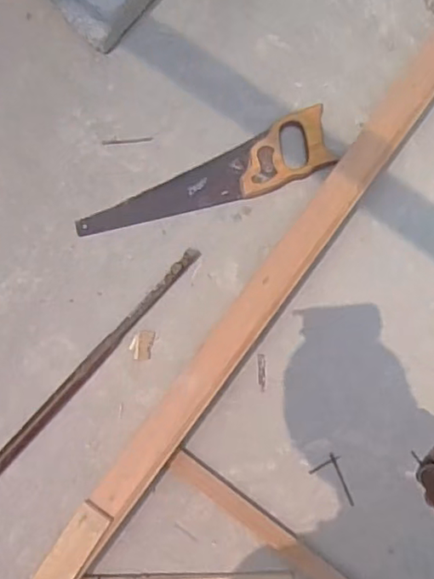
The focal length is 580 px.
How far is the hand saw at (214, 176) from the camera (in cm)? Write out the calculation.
Edge pixels: (78, 235), (323, 113)
Real size: about 41.6 cm
Size in the image = sqrt((323 - 78)^2 + (235 - 113)^2) = 274 px
Depth = focal length * real size / size in the image = 580 * 41.6 / 274 = 88.1 cm
